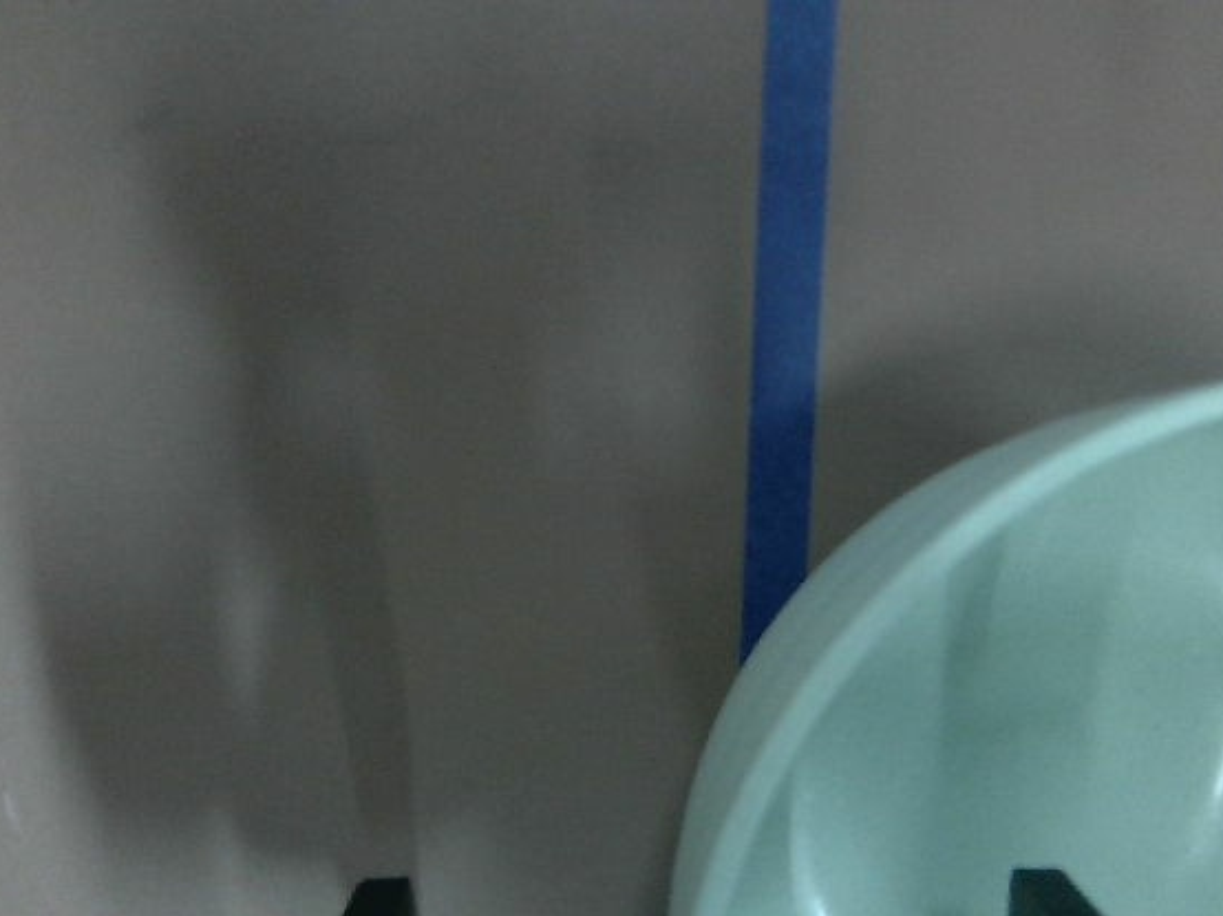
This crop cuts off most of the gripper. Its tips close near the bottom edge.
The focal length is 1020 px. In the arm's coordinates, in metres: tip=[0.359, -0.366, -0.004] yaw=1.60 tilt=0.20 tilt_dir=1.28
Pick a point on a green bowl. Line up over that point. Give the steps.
Green bowl: at (1058, 663)
Spot straight below the gripper: (705, 900)
Error right in the image ≈ 0.055 m
Error up in the image ≈ 0.036 m
Image right, in the arm's axes = (cos(yaw), sin(yaw)) = (cos(1.60), sin(1.60)) = (-0.029, 1.000)
Image up, in the arm's axes = (-sin(yaw), cos(yaw)) = (-1.000, -0.029)
Move = error right × image right + error up × image up = 0.055 × (-0.029, 1.000) + 0.036 × (-1.000, -0.029) = (-0.038, 0.054) m
New position = tip + move = (0.359, -0.366) + (-0.038, 0.054) = (0.321, -0.312) m
Distance to move = √((-0.038)² + 0.054²) = 0.066 m
Lined up already (within 0.02 m)? 0.066 ≥ 0.02, so no
